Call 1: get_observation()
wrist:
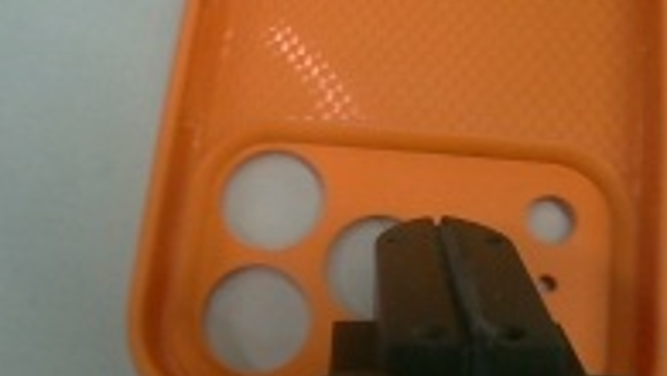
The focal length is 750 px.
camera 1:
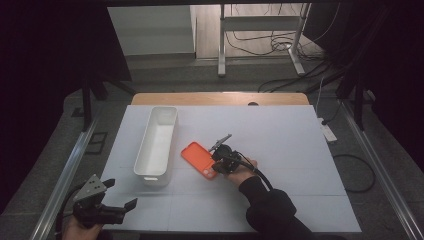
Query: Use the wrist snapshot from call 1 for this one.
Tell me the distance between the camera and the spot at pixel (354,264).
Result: 117 mm
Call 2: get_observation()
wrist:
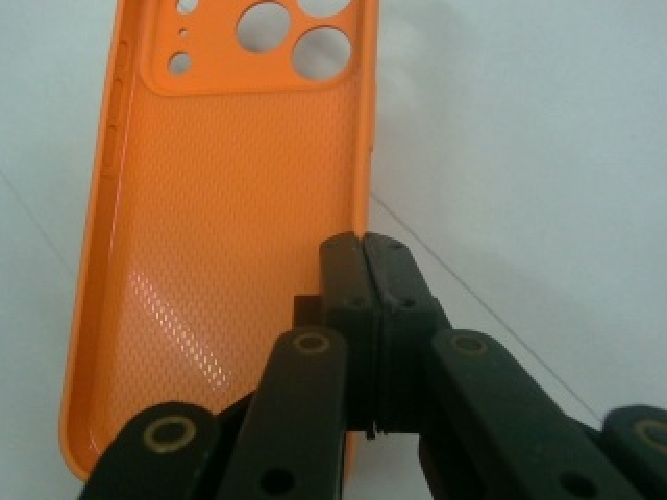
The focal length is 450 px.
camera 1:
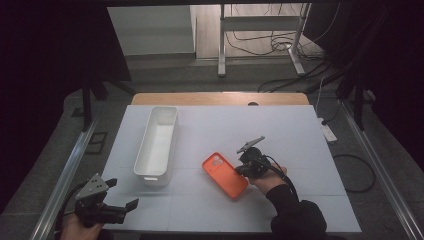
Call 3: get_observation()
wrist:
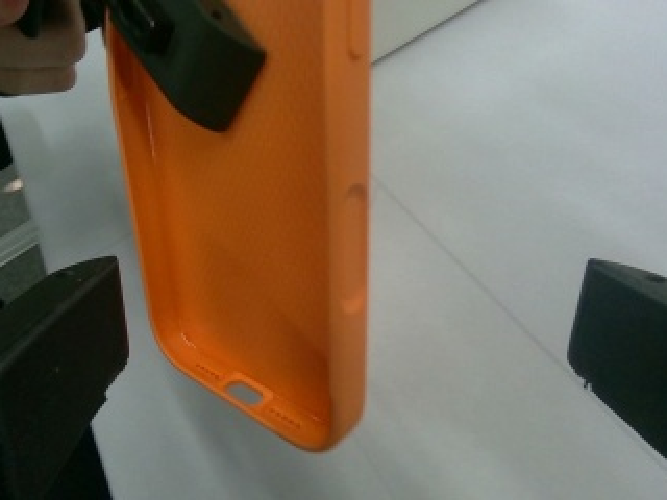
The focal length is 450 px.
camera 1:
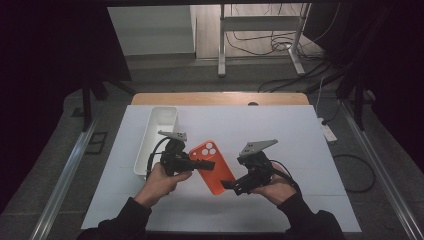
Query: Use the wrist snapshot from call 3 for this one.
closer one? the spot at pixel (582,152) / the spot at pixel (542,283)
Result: the spot at pixel (542,283)
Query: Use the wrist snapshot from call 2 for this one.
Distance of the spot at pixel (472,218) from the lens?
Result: 142 mm
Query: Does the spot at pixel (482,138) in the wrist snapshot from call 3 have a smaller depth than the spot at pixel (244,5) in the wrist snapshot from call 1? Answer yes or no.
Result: no
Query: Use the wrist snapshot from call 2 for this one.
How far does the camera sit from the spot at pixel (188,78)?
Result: 121 mm
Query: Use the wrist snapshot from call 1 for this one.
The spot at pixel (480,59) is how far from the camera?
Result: 123 mm
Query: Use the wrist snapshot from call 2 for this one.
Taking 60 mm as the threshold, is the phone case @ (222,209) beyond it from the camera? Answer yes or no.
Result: yes
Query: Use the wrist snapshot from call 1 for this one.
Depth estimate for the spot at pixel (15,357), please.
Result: 119 mm
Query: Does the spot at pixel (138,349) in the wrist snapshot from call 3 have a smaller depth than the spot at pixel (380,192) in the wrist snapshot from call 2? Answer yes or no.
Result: no
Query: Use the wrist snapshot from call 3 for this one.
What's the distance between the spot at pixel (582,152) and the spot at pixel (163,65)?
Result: 239 mm
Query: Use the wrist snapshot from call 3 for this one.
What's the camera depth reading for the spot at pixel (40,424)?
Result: 59 mm
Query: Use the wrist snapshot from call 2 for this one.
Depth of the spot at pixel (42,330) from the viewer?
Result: 147 mm
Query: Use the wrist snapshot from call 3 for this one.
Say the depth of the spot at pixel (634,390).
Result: 77 mm
